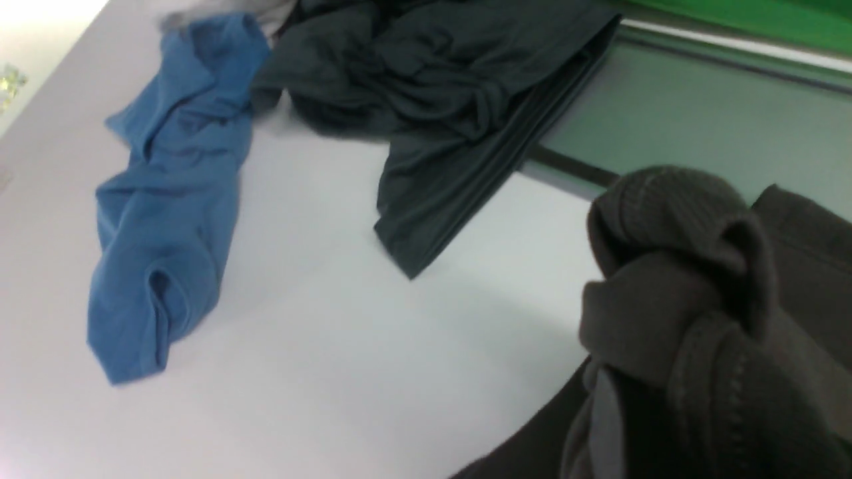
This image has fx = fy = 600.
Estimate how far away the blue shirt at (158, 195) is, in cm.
48.3
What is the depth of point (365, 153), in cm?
44.4
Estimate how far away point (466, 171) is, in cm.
38.8
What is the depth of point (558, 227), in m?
0.348
